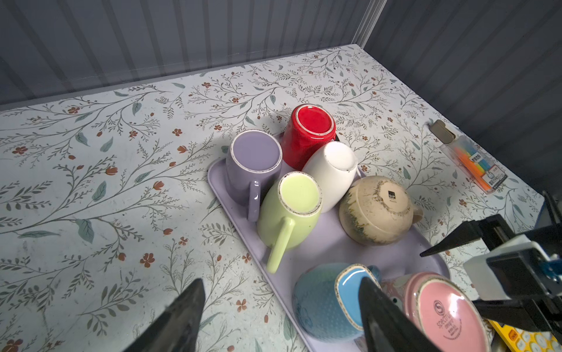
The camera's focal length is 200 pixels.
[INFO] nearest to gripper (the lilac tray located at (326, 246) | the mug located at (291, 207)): mug
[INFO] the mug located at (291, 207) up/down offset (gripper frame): down by 4.4 cm
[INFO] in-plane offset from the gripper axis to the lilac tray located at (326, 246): right by 7.7 cm, down by 15.1 cm
